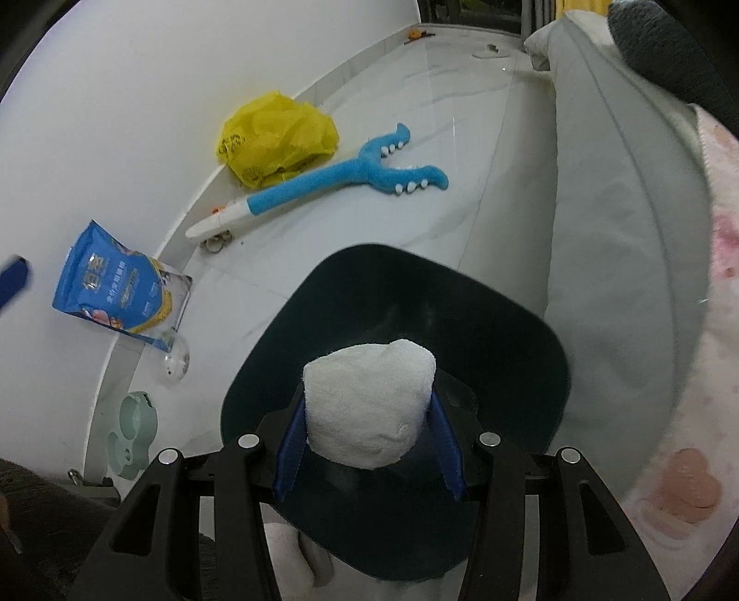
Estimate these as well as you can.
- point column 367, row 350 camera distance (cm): 11.8
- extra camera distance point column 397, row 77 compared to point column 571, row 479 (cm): 83.7
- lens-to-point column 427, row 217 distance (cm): 57.3
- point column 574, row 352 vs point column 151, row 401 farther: point column 151, row 401
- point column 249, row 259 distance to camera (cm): 64.2
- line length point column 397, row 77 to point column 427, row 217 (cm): 84.7
